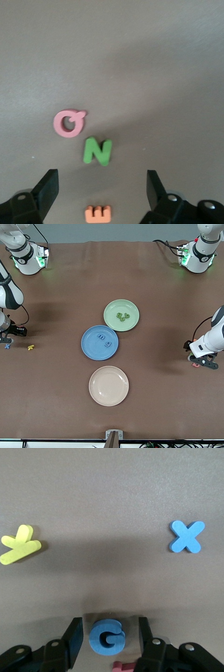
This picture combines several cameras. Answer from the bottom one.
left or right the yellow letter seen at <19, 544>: left
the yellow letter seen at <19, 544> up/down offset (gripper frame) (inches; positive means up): 2.9
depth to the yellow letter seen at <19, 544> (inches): 5.5
